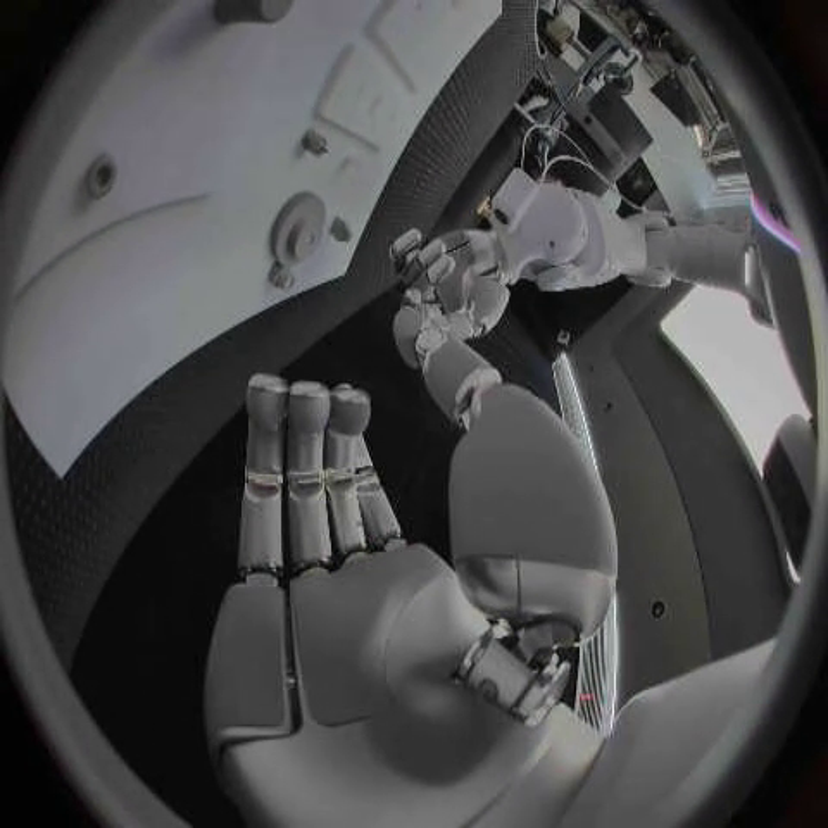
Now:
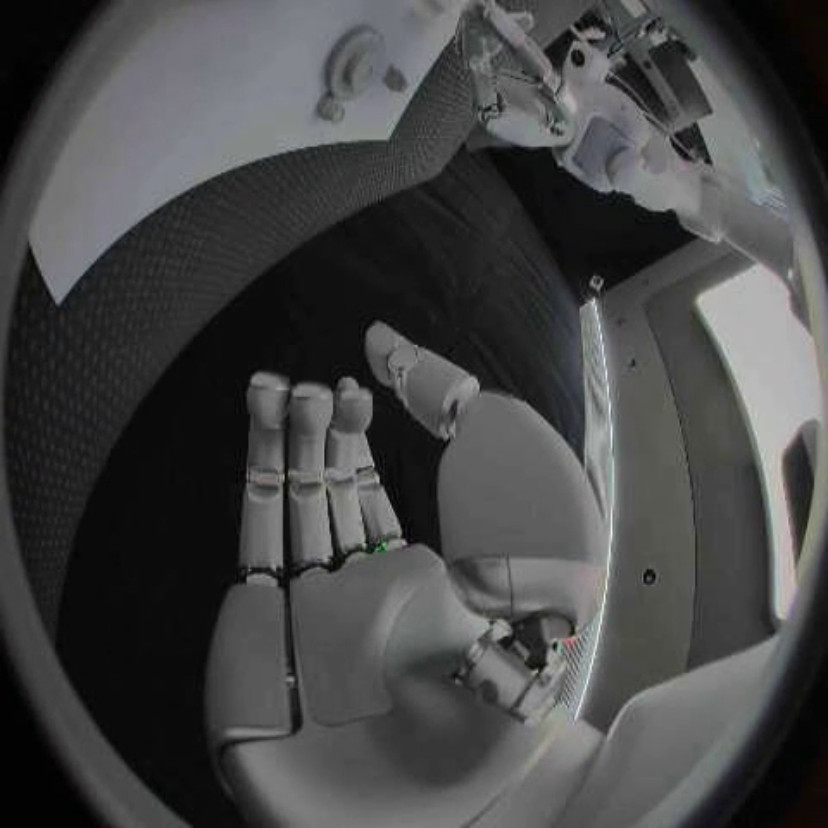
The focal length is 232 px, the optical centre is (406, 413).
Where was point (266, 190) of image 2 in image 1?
[232, 351]
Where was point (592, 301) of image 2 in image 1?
[562, 355]
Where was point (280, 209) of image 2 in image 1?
[247, 361]
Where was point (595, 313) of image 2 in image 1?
[567, 366]
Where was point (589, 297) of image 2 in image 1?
[559, 352]
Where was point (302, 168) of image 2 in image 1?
[264, 324]
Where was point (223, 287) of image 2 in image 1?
[202, 433]
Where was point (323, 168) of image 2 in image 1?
[284, 316]
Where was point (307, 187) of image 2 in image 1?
[271, 336]
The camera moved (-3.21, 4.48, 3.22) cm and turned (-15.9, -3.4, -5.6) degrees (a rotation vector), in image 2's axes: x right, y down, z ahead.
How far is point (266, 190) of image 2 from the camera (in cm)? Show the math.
Match in image 1: (232, 351)
Lens distortion: too large to triangulate
Estimated depth ≈ 15.8 cm
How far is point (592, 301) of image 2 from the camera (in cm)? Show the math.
Match in image 1: (562, 355)
Lens distortion: too large to triangulate
Estimated depth ≈ 210.4 cm
